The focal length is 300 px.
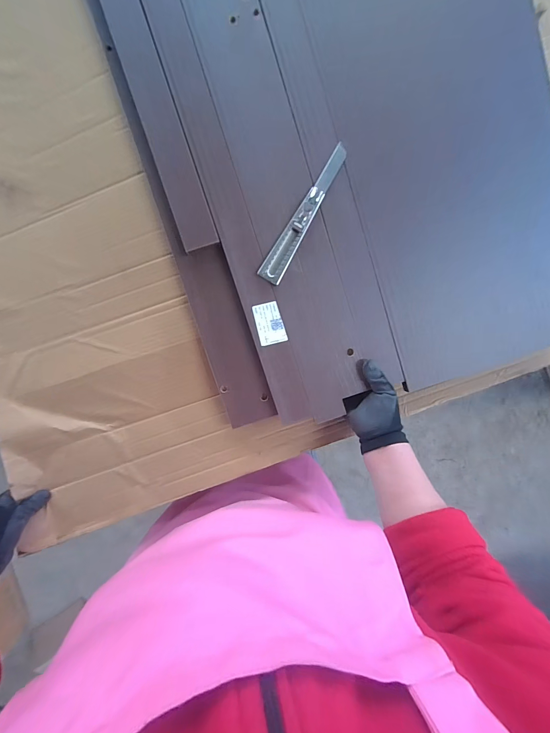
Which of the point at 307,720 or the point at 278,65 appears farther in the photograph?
the point at 278,65

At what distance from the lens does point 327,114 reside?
16.62 inches

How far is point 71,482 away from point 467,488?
1407 millimetres

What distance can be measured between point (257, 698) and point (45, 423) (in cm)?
48.2

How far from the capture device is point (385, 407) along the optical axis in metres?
0.429

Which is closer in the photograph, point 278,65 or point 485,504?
point 278,65

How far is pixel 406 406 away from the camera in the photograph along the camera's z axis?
0.515 m

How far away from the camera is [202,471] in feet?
1.609

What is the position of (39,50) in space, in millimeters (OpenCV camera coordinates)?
(-380, -512, 492)

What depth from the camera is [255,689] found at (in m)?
0.128

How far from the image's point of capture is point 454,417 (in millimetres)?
1245

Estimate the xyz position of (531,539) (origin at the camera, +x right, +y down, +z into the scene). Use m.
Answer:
(1.109, 0.750, 1.314)

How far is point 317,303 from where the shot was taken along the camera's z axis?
17.57 inches

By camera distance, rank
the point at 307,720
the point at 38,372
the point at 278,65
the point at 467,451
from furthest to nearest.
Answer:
the point at 467,451 > the point at 38,372 > the point at 278,65 > the point at 307,720

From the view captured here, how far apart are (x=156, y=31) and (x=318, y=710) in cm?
68.2

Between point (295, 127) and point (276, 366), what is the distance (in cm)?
33.4

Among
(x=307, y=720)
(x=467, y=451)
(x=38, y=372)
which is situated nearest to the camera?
(x=307, y=720)

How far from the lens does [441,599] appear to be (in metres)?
0.268

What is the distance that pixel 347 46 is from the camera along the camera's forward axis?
0.428 meters

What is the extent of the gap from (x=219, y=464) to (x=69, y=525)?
0.752 feet

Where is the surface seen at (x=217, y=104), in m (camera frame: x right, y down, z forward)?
(-0.079, -0.361, 0.418)

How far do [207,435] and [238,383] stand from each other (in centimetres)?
10.8

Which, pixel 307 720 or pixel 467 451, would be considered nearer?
pixel 307 720
